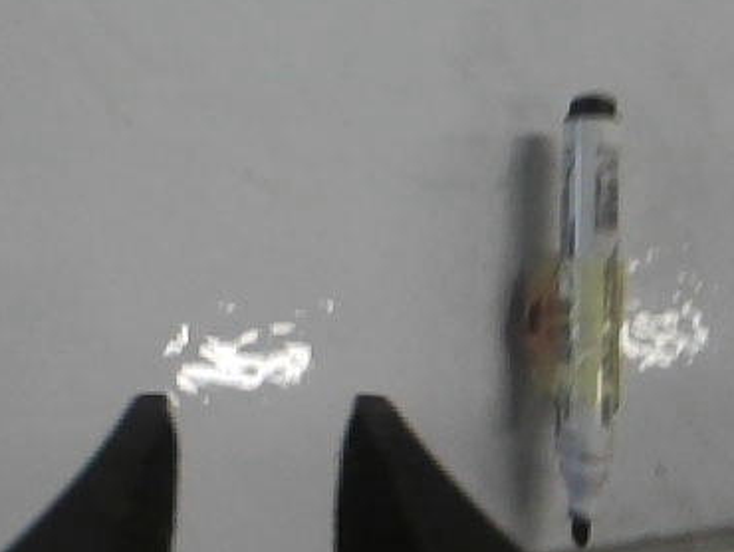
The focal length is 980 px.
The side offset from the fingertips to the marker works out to 92 mm right.
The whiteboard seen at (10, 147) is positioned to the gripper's left.
